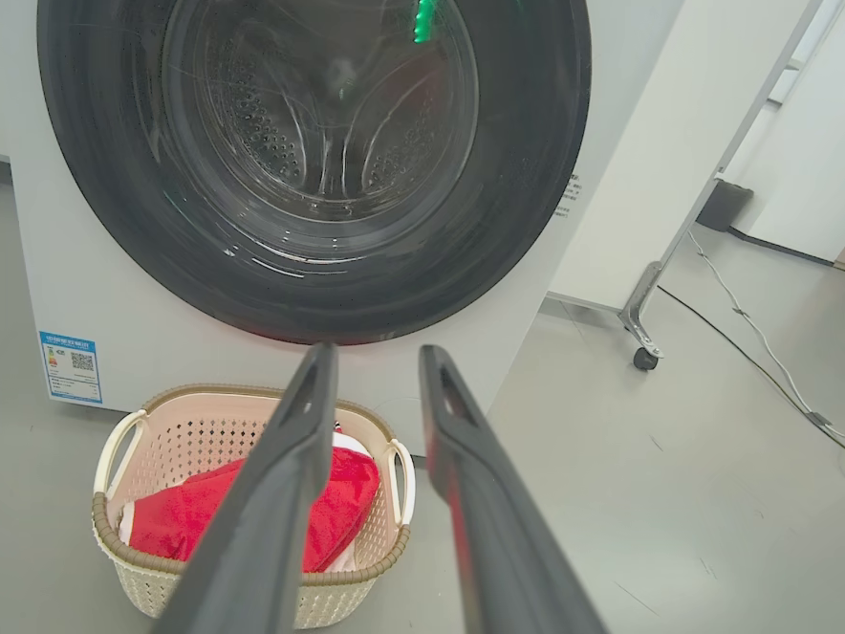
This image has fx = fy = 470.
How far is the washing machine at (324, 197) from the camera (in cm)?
47.3
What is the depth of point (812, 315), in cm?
201.3
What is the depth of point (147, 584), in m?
0.375
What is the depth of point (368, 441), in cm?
55.3
